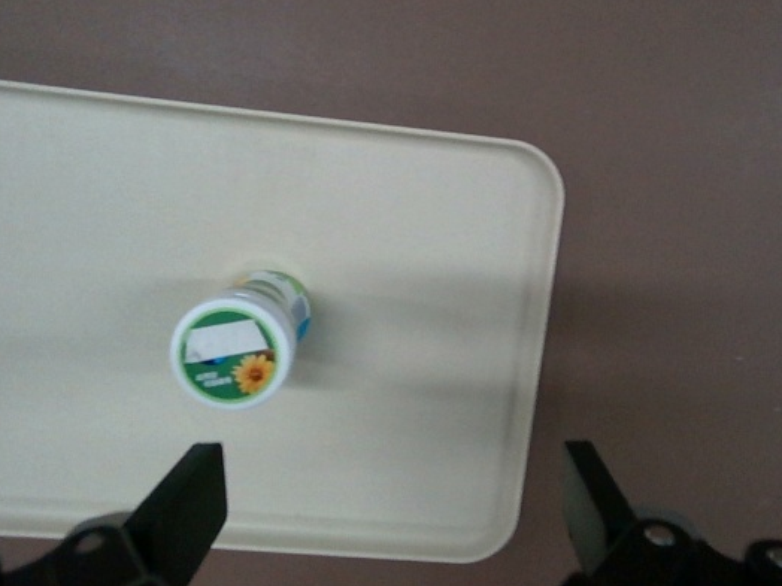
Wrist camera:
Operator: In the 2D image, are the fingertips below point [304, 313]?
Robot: Yes.
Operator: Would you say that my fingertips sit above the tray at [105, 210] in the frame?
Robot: No.
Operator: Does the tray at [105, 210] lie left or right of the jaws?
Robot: Left.
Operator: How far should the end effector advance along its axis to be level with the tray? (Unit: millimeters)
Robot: 185mm.
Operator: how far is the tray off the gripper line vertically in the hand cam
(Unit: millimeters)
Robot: Up by 52mm.
